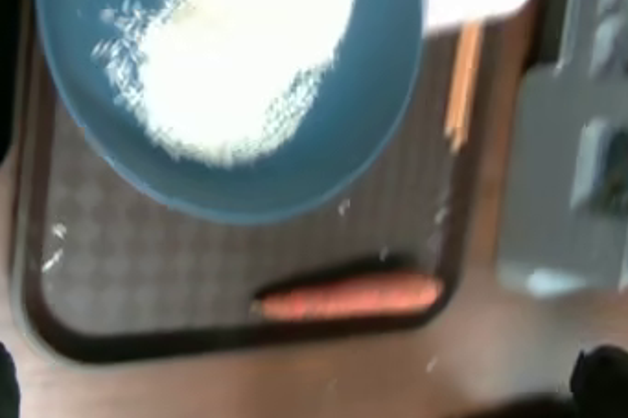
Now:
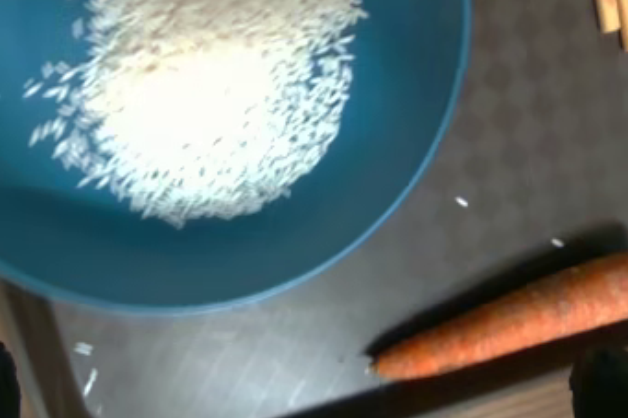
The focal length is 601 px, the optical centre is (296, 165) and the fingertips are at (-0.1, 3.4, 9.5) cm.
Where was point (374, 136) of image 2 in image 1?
[318, 146]
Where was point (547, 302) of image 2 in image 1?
[378, 285]
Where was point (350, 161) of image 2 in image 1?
[298, 158]
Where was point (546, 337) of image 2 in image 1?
[370, 308]
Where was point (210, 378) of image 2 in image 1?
[143, 284]
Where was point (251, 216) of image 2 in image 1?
[224, 171]
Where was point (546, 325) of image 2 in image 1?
[373, 299]
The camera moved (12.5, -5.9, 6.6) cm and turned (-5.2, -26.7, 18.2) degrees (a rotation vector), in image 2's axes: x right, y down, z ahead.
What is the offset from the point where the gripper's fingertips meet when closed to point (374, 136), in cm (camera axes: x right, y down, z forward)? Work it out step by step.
In image 1: (318, 146)
Lens distortion: small
Without the rotation = (318, 146) rotated by (5.2, 26.7, -18.2) degrees = (604, 29)
Disparity in x = 604 - 374 = 230 px
Pixels from centre = 604 - 296 = 308 px
Depth = (focal length × move right - pixels from centre × move ahead) / disparity = (601 × 12.5 - 308 × 6.6) / 230 = (7512.5 - 2032.8) / 230 = 5479.7 / 230 = 23.8 cm
Right of the camera = (x - centre x) × depth / focal length = (374 - 296) × 23.8 / 601 = 3.1 cm
Down from the camera = (y - centre y) × depth / focal length = (136 - 165) × 23.8 / 601 = -1.1 cm
From the fingertips = (right, down, depth) - fingertips = (3.1, -1.1, 23.8) - (-0.1, 3.4, 9.5) = (3.2, -4.5, 14.3) cm
Between the fingers? no
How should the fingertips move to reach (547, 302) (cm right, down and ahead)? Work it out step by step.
In image 1: (378, 285)
Lens distortion: small
Without the rotation = (378, 285) rotated by (5.2, 26.7, -18.2) degrees = (735, 160)
Disparity in x = 735 - 547 = 188 px
Pixels from centre = 735 - 296 = 439 px
Depth = (focal length × move right - pixels from centre × move ahead) / disparity = (601 × 12.5 - 439 × 6.6) / 188 = (7512.5 - 2897.4) / 188 = 4615.1 / 188 = 24.5 cm
Right of the camera = (x - centre x) × depth / focal length = (547 - 296) × 24.5 / 601 = 10.2 cm
Down from the camera = (y - centre y) × depth / focal length = (302 - 165) × 24.5 / 601 = 5.6 cm
From the fingertips = (right, down, depth) - fingertips = (10.2, 5.6, 24.5) - (-0.1, 3.4, 9.5) = (10.3, 2.2, 15.0) cm
Between the fingers? no
